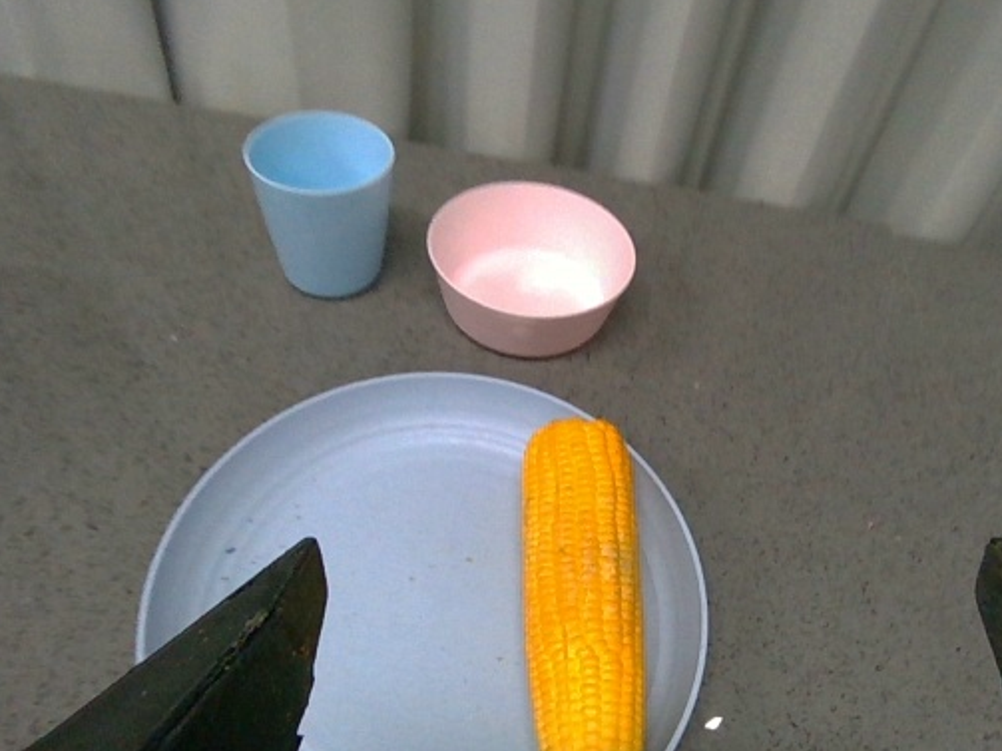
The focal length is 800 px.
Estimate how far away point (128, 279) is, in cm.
45.2
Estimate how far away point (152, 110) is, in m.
0.565
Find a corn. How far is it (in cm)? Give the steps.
Pixel: (582, 576)
Opposite edges: (525, 606), (641, 601)
Size in the image = sqrt((641 - 525)^2 + (606 - 601)^2) = 116 px
True size: about 4.5 cm
Depth = focal length * true size / size in the image = 800 * 4.5 / 116 = 31.0 cm
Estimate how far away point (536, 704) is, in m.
0.287
